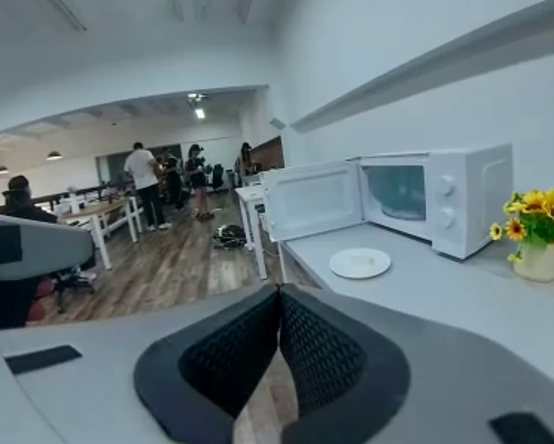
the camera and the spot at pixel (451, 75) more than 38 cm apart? yep
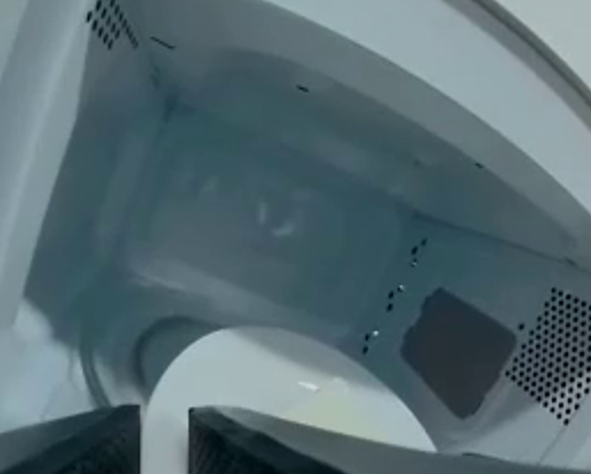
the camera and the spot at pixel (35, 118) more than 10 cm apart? nope
